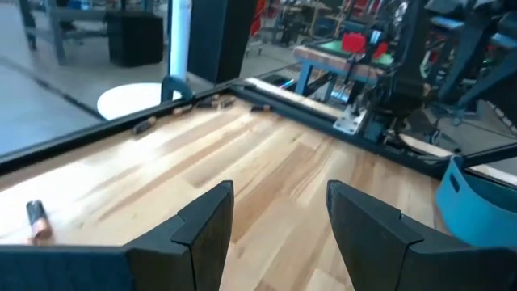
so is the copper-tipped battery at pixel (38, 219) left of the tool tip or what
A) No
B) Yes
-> B
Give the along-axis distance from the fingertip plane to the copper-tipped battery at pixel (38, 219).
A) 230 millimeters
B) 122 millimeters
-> B
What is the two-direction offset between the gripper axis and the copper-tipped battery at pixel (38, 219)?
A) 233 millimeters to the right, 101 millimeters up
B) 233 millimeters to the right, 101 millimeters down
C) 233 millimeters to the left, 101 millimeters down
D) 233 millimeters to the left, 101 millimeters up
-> C
